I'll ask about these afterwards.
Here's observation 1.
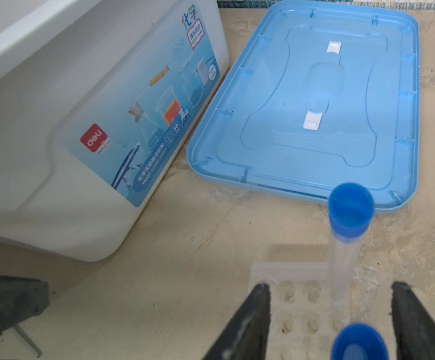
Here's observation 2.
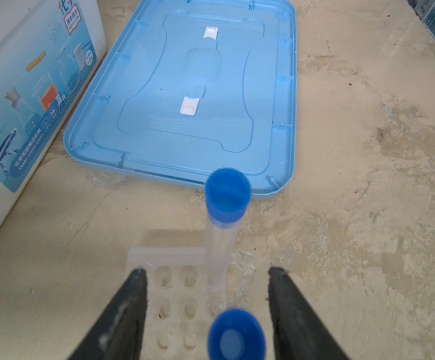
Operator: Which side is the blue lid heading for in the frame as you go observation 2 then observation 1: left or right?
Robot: right
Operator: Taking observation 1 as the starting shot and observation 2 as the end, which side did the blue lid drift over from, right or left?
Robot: right
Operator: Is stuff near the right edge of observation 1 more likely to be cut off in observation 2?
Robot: no
